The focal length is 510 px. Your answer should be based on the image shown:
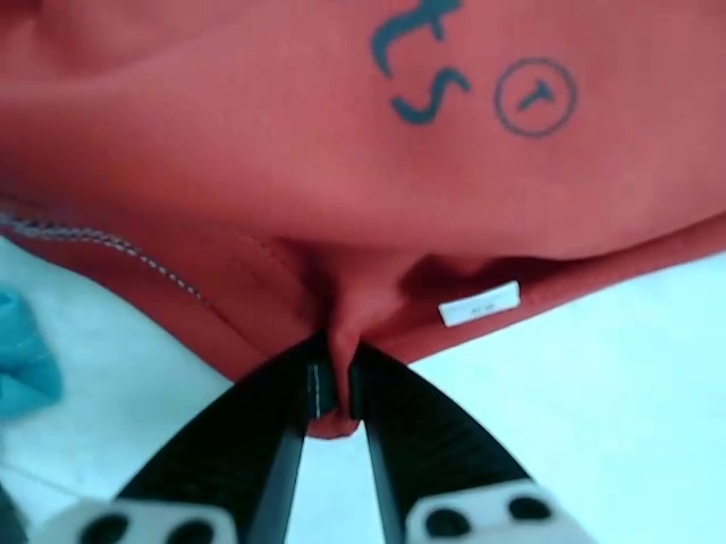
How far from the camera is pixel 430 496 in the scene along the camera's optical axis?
0.078 m

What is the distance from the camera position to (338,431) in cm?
12.5

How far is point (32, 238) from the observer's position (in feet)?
0.355

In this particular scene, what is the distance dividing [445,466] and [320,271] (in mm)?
52

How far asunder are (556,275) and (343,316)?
51 mm

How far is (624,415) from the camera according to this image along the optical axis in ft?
0.428

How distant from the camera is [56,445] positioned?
0.428 ft

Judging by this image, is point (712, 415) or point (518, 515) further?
point (712, 415)

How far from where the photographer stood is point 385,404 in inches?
3.99

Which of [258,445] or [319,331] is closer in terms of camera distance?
[258,445]

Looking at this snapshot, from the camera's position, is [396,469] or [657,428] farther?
[657,428]

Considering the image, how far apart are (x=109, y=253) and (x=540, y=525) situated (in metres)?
0.096

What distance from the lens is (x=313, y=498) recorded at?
0.456 ft

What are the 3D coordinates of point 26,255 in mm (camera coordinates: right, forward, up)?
(-70, 112, 2)

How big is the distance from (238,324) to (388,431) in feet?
0.146

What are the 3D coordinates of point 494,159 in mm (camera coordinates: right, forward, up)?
(31, 112, 23)

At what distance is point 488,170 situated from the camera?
0.112 m

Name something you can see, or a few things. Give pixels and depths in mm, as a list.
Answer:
- small white label [478,305]: 121 mm
